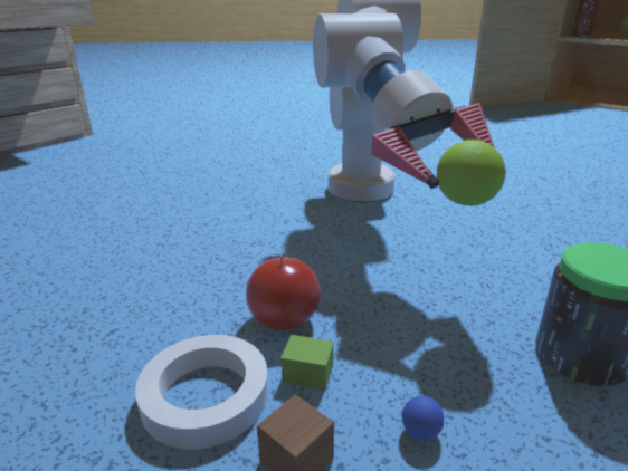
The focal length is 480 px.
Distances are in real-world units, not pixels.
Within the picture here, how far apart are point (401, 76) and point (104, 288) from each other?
1.431 ft

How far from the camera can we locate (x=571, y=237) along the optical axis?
70.7cm

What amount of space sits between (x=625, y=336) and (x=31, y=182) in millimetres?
966

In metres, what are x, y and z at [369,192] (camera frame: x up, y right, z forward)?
(0.073, 0.094, 0.813)

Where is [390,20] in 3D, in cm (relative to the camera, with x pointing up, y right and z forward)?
(27.4, 9.8, 60.9)

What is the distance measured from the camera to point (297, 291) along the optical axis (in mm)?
484

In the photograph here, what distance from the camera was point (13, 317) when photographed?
0.548 m

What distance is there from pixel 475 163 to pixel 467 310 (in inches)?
7.27

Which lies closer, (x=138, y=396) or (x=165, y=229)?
(x=138, y=396)

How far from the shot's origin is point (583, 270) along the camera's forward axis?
1.368 feet

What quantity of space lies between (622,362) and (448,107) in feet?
1.010

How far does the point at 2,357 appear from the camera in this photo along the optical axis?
1.607 feet

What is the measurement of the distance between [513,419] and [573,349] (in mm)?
87

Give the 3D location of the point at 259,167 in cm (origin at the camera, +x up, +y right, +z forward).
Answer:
(13.8, -11.0, 98.1)

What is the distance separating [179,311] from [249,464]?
224 mm

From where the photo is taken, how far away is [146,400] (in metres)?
0.406

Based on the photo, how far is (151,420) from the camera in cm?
38.9

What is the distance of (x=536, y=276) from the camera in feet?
2.014

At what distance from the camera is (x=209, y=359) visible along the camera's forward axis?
47.1 centimetres
